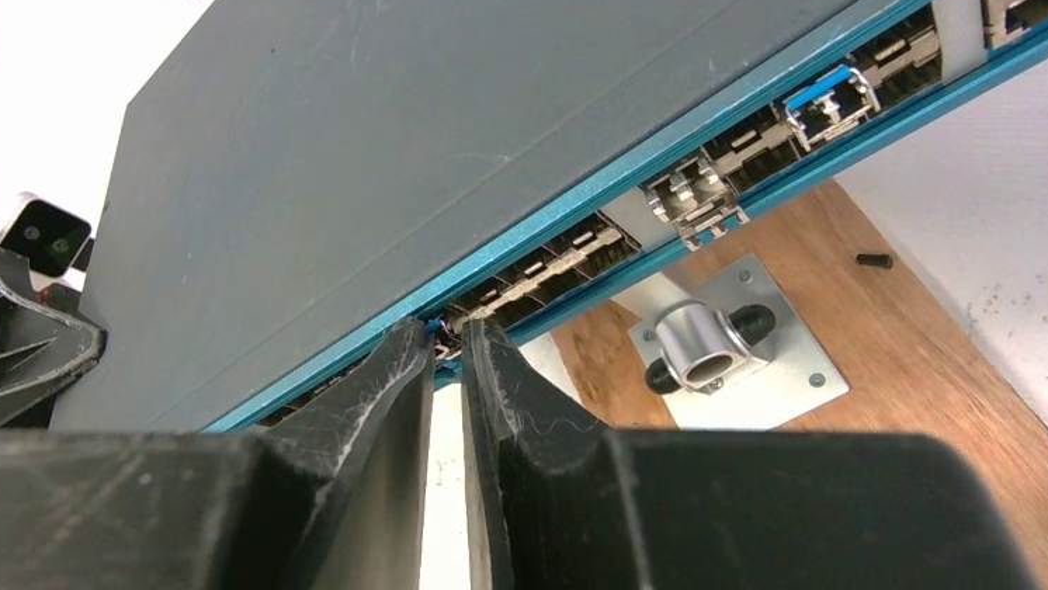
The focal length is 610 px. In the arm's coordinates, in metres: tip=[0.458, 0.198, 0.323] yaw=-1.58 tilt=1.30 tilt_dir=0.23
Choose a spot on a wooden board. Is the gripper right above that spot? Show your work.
Wooden board: at (932, 389)
Going straight down, the gripper lands at: (455, 329)
Offset right in the picture ≈ 0.082 m
Offset up in the picture ≈ 0.004 m
Picture right, in the arm's axes = (cos(yaw), sin(yaw)) = (cos(-1.58), sin(-1.58)) = (-0.009, -1.000)
Picture up, in the arm's axes = (-sin(yaw), cos(yaw)) = (1.000, -0.009)
Move = offset right × picture right + offset up × picture up = 0.082 × (-0.009, -1.000) + 0.004 × (1.000, -0.009) = (0.003, -0.082) m
Target = tip + move = (0.458, 0.198) + (0.003, -0.082) = (0.461, 0.116) m
Distance to move = √(0.003² + (-0.082)²) = 0.082 m
Lined up (within 0.02 m)? 0.082 ≥ 0.02, so no
